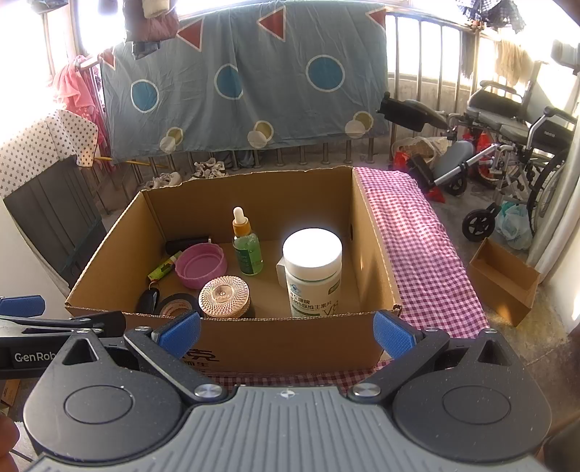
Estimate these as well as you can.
The estimated depth of the green dropper bottle located at [247, 250] from the camera is 31.6 centimetres.
Depth-wise, of the open cardboard box located at [369, 232] and the black tape roll located at [175, 305], the nearer is the open cardboard box.
Between the copper-lidded jar located at [225, 296] and the black tape roll located at [175, 305], the distance is 8.4 centimetres.
The white pill bottle located at [313, 275] lies at roughly 21.4 centimetres from the camera.
The pink lid located at [201, 264] lies at roughly 35.3 centimetres from the camera.
Out of pixel [103, 210] and the purple checked cloth located at [424, 247], the one further from the camera is pixel [103, 210].
The distance from the camera to the copper-lidded jar located at [225, 296] is 26.9 centimetres.
Of pixel [260, 220] and pixel [261, 145], the lower depth value goes to pixel [260, 220].
